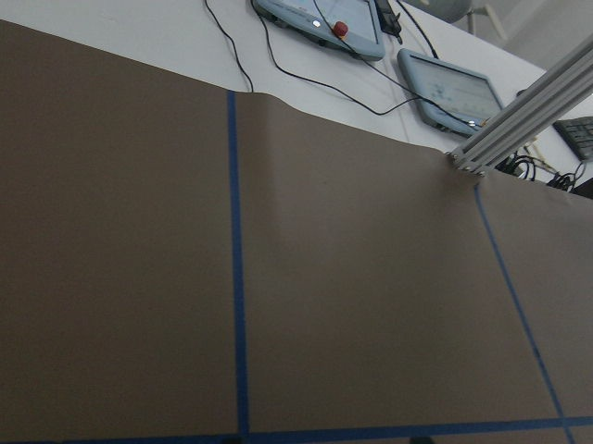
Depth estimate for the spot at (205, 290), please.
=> 39.3 cm
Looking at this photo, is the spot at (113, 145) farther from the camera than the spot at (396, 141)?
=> no
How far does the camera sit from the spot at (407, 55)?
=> 97.4 cm
